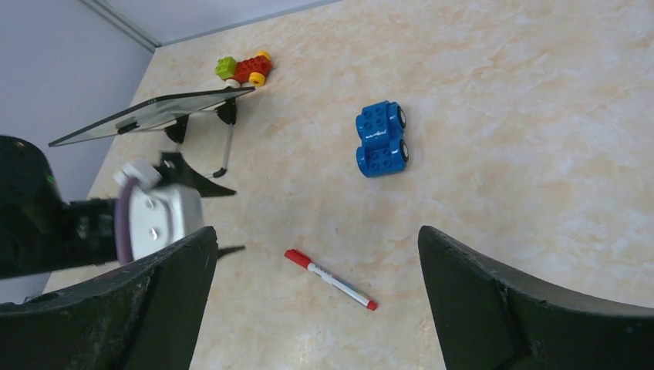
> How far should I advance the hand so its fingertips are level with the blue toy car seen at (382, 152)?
214 mm
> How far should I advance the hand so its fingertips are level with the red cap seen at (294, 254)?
132 mm
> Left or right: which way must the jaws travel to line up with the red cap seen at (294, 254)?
left
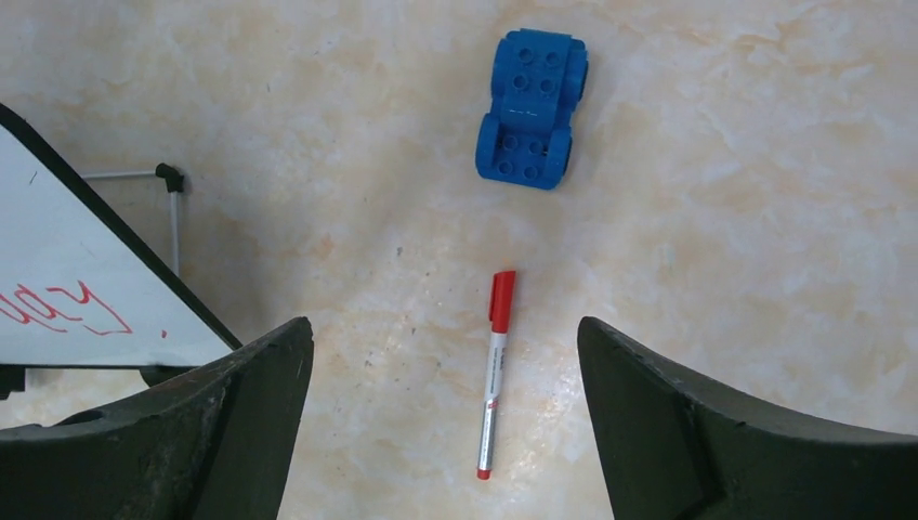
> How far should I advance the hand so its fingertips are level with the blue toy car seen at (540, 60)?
191 mm
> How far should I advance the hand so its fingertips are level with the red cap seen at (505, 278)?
110 mm
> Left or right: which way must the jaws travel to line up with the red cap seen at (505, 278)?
right
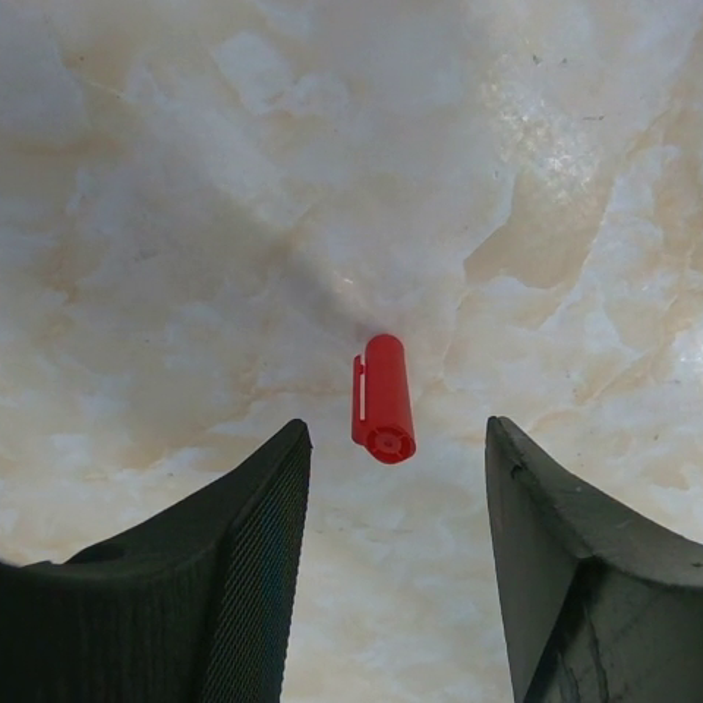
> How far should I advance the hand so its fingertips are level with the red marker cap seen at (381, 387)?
12 mm
